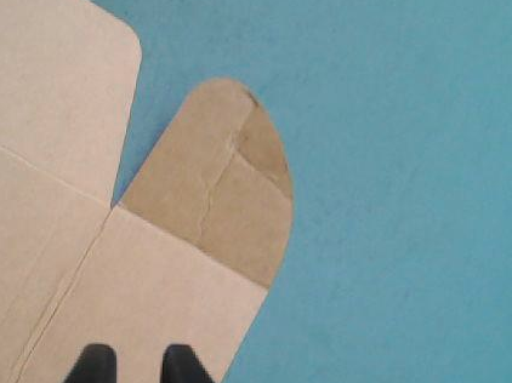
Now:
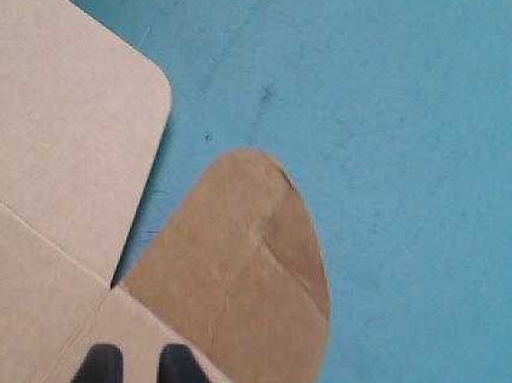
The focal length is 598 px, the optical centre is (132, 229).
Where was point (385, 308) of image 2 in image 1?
[328, 366]
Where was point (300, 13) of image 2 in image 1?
[302, 95]
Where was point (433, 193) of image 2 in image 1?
[383, 274]
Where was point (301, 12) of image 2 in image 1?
[303, 94]
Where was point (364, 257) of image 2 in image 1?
[319, 321]
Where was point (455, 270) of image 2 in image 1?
[389, 342]
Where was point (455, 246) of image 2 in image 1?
[392, 322]
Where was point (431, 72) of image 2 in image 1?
[400, 169]
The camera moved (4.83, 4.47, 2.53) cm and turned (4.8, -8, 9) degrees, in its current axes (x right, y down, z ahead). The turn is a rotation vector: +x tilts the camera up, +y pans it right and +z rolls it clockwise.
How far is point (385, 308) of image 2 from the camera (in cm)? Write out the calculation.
Match in image 1: (328, 366)
Lens distortion: small
Corrected for the turn = (328, 366) rotated by (-4.8, 8, -9) degrees = (456, 388)
Parallax in y = 388 - 308 = 80 px
Pixels from centre = 388 - 229 = 159 px
Depth = (focal length × move down - pixels from centre × move ahead) / parallax = (598 × 4.47 - 159 × 2.53) / 80 = (2673.06 - 402.27) / 80 = 2270.79 / 80 = 28.4 cm
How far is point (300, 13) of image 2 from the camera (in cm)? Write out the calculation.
Match in image 1: (302, 95)
Lens distortion: small
Corrected for the turn = (302, 95) rotated by (-4.8, 8, -9) degrees = (372, 109)
Parallax in y = 109 - 13 = 96 px
Pixels from centre = 109 - 229 = -120 px
Depth = (focal length × move down - pixels from centre × move ahead) / parallax = (598 × 4.47 - (-120) × 2.53) / 96 = (2673.06 - (-303.6)) / 96 = 2976.66 / 96 = 31.0 cm
